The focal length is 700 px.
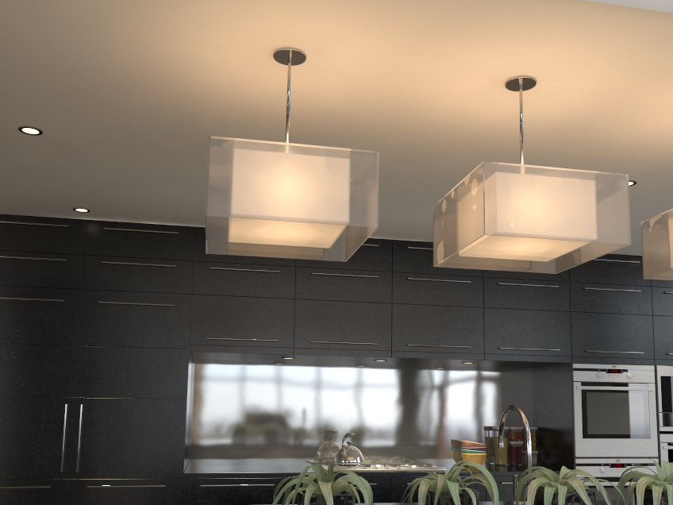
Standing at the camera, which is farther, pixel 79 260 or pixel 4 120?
pixel 79 260

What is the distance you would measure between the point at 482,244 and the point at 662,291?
3.65 meters

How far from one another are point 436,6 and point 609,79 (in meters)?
0.86

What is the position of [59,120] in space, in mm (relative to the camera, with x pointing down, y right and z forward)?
(-588, -1245, 3262)

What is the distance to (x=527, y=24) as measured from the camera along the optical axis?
238 centimetres

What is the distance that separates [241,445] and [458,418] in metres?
1.80

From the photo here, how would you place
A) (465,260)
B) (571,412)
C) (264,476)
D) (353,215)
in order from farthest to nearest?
(571,412) > (264,476) > (465,260) > (353,215)

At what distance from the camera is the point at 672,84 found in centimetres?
276

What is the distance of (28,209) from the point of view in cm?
469

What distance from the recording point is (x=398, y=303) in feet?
16.9

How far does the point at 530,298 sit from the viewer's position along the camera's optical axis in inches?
210

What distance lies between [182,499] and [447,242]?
293 cm

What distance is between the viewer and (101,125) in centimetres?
330

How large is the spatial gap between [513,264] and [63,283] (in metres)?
3.17

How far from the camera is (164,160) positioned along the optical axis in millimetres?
3737

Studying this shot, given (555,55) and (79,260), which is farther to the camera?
(79,260)

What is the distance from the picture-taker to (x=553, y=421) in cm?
549

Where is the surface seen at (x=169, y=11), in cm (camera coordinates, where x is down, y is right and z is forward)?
(-78, -54, 238)

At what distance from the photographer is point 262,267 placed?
5.01 m

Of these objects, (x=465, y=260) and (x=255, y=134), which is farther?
(x=255, y=134)

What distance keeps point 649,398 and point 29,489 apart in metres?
4.52

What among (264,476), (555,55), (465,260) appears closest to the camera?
(555,55)

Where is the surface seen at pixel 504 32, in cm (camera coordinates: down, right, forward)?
(-74, 57, 243)
